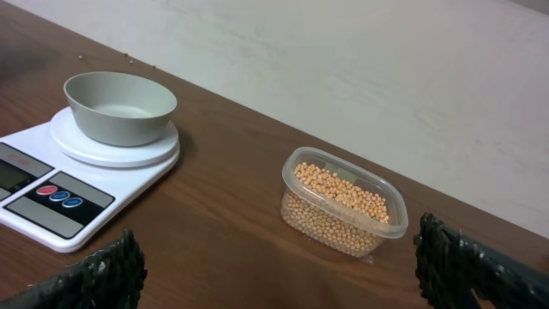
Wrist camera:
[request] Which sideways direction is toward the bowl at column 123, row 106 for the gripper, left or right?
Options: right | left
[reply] left
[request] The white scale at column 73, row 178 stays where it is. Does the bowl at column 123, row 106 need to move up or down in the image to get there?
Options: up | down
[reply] down
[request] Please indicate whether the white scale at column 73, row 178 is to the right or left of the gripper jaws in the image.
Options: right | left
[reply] left
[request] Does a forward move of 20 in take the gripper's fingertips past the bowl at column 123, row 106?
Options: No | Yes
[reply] Yes
